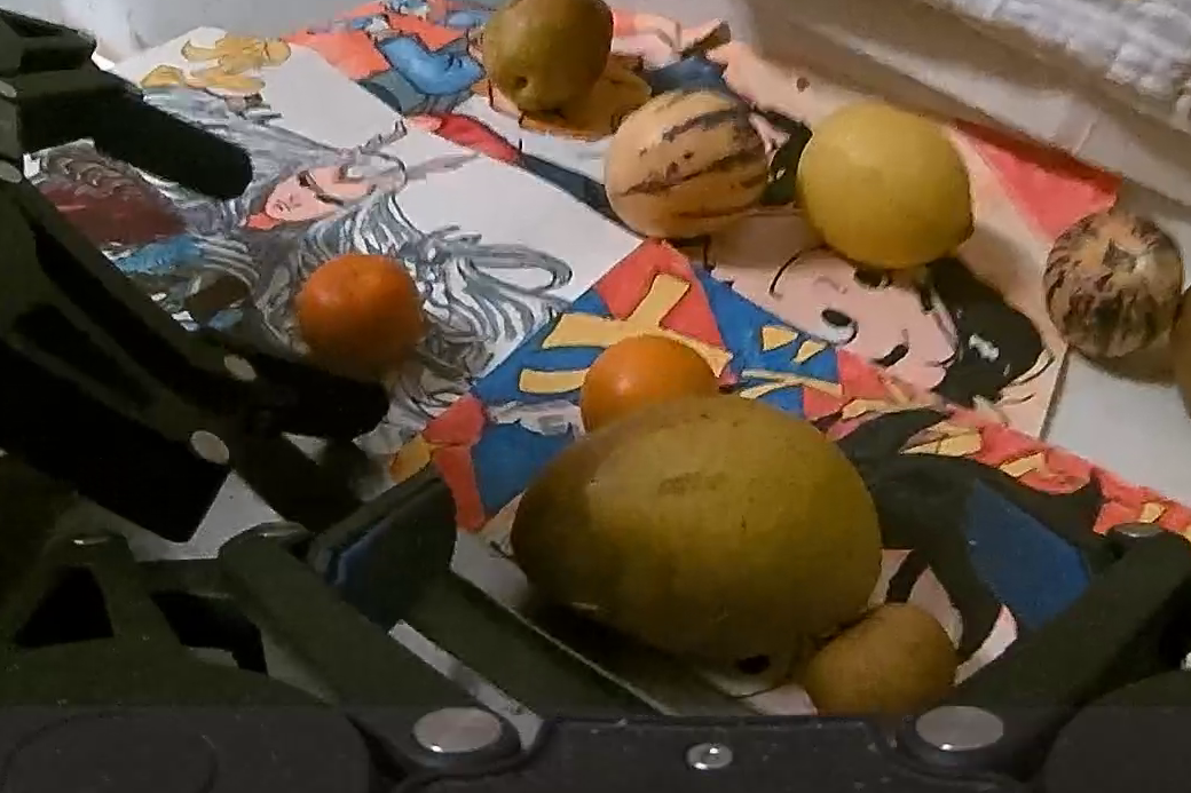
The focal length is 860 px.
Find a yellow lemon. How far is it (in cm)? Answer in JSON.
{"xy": [883, 184], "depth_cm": 27.5}
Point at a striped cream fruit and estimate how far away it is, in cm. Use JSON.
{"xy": [688, 165], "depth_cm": 26.3}
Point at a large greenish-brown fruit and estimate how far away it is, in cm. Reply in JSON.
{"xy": [701, 524], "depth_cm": 14.6}
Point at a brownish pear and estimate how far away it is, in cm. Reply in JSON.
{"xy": [545, 45], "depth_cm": 32.4}
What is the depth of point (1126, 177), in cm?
33.6
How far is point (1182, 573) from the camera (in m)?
0.077
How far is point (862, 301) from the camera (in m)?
0.283
